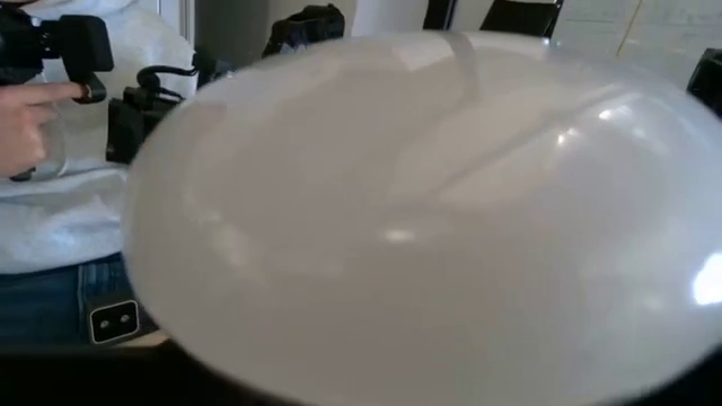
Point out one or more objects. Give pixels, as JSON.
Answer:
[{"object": "globe", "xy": [417, 214]}]

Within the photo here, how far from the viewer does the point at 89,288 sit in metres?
0.506

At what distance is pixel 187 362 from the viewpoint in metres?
0.041

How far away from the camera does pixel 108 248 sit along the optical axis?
55.2 centimetres

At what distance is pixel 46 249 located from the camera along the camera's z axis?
504 mm
